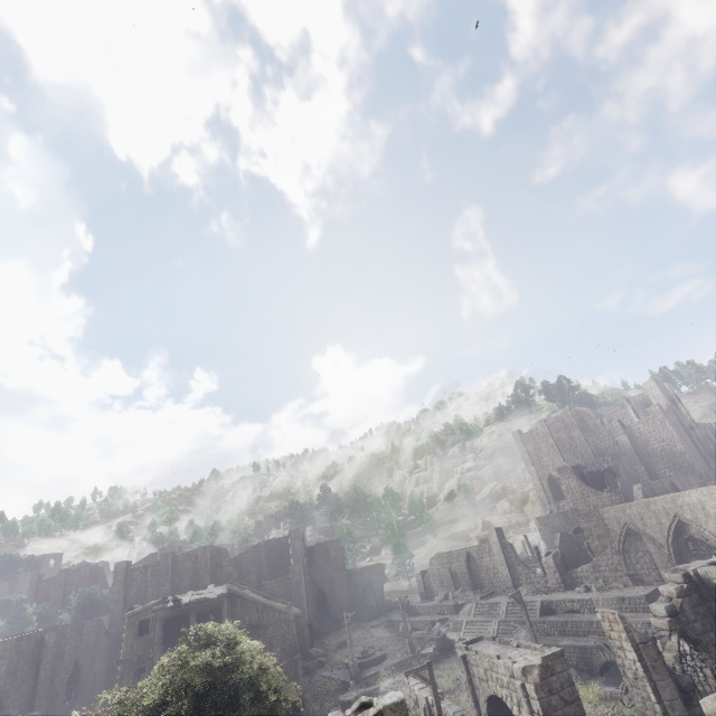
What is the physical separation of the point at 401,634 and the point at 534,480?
3089cm

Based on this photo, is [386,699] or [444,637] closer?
[386,699]

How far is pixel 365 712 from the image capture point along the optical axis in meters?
6.73

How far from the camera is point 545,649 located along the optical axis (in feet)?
54.0

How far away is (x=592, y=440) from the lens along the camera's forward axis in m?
51.0

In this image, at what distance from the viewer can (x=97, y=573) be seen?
59000mm

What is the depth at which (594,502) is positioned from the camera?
136 feet

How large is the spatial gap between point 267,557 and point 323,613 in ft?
39.8

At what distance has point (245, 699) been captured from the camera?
13.8 metres

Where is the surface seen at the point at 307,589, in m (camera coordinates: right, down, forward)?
(-6.27, 28.43, 44.06)

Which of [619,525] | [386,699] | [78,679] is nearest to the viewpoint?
[386,699]

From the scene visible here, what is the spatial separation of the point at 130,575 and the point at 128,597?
2.15 meters

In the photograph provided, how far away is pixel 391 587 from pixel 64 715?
154 ft

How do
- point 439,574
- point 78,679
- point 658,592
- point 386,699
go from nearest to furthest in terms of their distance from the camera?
1. point 386,699
2. point 658,592
3. point 78,679
4. point 439,574

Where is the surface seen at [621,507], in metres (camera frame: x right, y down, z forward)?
(22.32, 12.65, 30.33)

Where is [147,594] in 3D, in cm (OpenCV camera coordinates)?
(-2336, 2621, 3966)

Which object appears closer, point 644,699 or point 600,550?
point 644,699

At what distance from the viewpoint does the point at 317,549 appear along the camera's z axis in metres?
54.4

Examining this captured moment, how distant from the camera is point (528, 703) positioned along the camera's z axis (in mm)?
15008

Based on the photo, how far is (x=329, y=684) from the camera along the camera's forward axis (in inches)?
1203

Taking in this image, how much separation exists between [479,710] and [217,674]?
43.7 ft

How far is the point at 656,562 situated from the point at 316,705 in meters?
28.7

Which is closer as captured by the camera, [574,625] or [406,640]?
[574,625]
